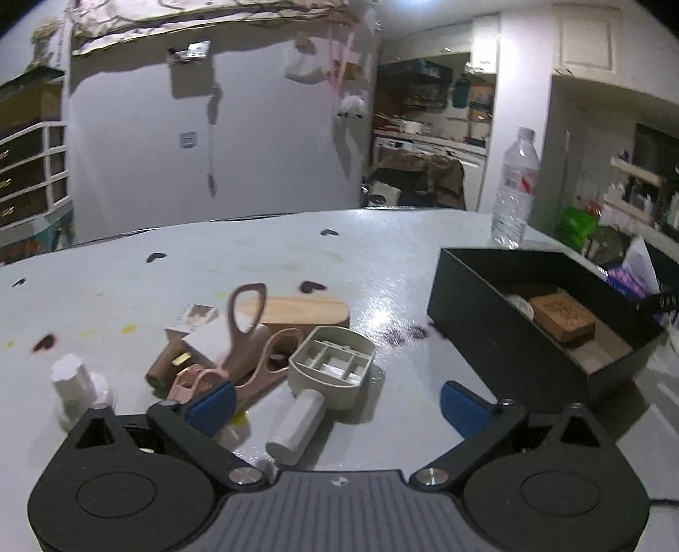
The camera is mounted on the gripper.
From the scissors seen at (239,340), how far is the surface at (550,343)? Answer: 192 mm.
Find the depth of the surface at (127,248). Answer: 386 mm.
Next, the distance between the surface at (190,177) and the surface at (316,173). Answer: 457 mm.
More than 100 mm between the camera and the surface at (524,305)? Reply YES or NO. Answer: YES.
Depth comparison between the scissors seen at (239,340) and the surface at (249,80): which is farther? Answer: The surface at (249,80).
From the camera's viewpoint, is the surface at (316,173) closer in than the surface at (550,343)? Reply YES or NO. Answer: NO.
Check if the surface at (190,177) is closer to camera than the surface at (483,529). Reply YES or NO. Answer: NO.
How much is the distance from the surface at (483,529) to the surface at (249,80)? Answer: 1163 mm.
